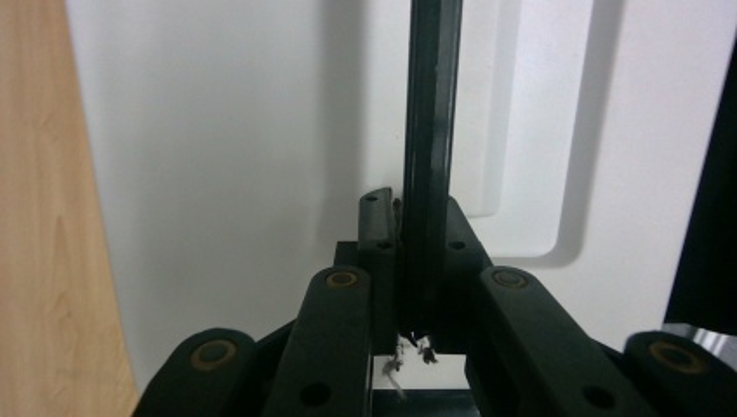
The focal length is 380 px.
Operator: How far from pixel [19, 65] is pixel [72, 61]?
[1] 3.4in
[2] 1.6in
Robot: 2
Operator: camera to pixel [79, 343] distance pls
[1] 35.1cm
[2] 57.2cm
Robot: 1
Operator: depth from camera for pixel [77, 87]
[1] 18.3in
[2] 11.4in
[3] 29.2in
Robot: 2
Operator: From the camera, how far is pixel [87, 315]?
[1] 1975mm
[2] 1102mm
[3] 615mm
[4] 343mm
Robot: 4
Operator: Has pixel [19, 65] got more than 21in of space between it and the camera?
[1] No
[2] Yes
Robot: 1
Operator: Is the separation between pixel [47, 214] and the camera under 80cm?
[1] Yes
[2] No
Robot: 1
